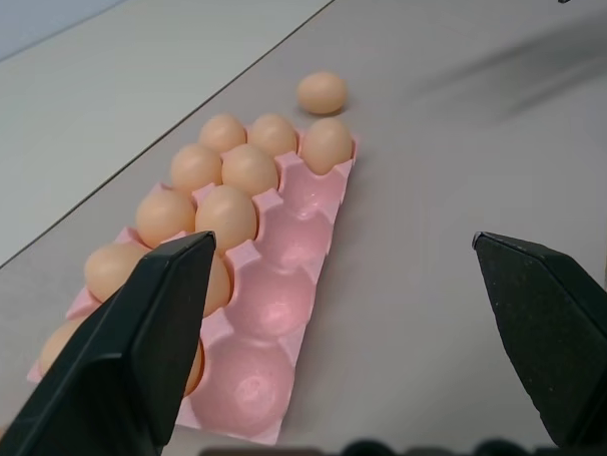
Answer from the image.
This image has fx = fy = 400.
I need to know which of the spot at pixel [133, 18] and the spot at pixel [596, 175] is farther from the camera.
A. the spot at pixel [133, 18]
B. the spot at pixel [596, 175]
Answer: A. the spot at pixel [133, 18]
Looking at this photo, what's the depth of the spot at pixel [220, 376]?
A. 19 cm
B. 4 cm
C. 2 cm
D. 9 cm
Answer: A. 19 cm
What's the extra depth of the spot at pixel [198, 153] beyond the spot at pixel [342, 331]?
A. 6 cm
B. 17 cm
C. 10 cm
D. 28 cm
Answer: A. 6 cm
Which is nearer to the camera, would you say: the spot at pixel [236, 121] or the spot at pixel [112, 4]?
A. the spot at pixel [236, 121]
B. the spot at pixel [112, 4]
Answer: A. the spot at pixel [236, 121]
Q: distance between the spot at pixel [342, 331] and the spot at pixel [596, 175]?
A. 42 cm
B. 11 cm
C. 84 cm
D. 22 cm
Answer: D. 22 cm
